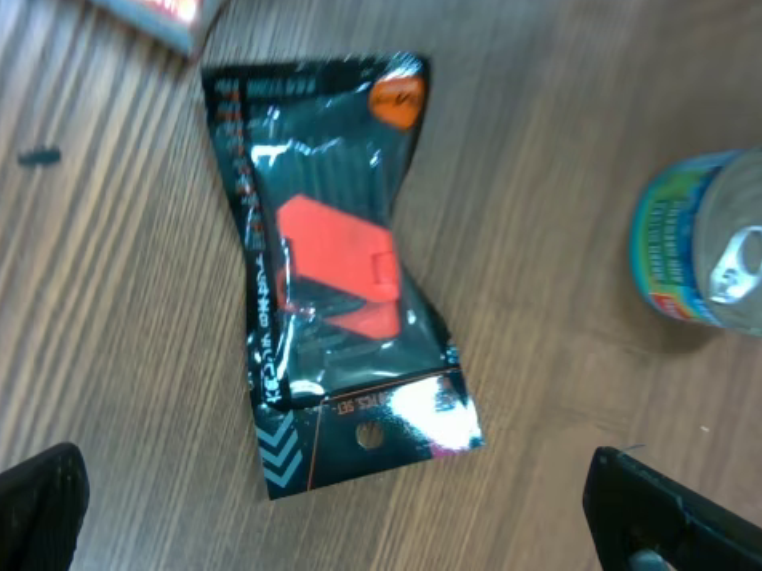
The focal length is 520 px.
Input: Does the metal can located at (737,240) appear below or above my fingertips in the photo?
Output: above
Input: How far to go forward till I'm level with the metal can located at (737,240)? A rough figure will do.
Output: about 12cm
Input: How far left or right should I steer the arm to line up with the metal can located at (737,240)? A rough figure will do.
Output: right by 15cm
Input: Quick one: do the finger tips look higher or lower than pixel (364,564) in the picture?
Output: higher
